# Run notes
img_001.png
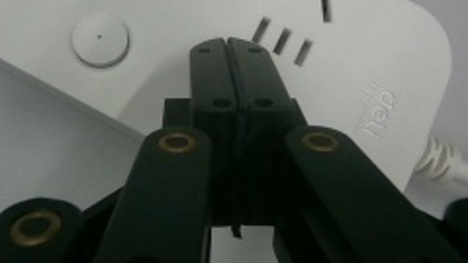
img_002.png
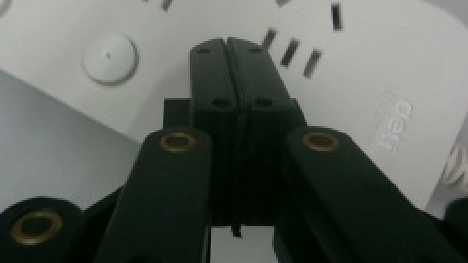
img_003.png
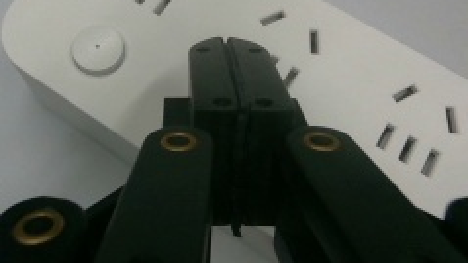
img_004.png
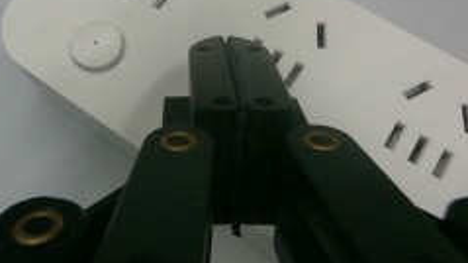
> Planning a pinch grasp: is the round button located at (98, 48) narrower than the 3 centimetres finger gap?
yes
